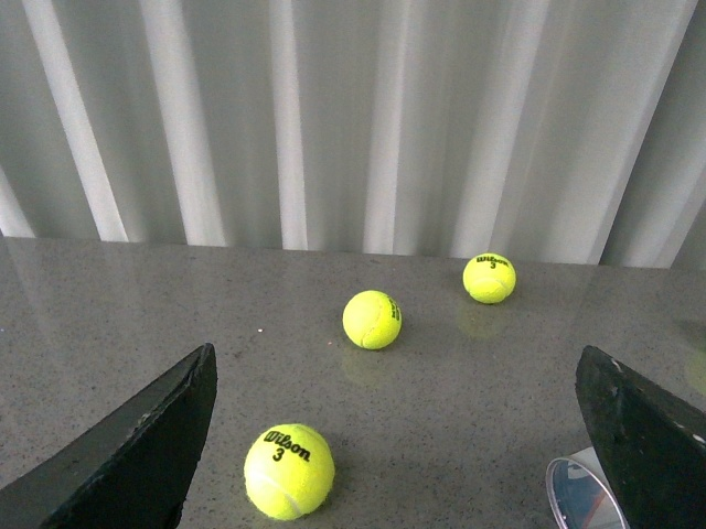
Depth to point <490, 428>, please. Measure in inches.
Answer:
Roughly 16.7 in from the viewpoint.
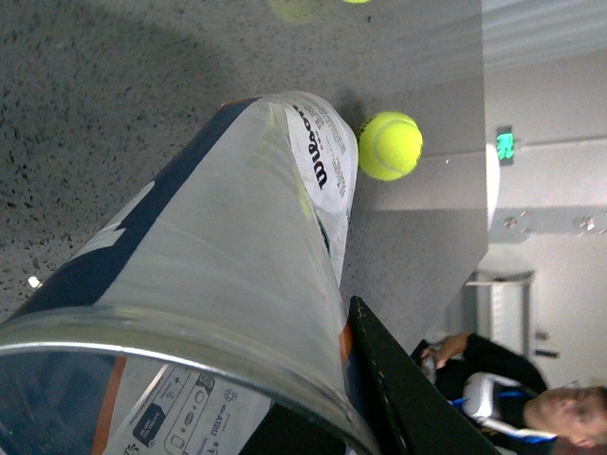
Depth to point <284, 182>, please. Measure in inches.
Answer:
Roughly 4.2 in from the viewpoint.
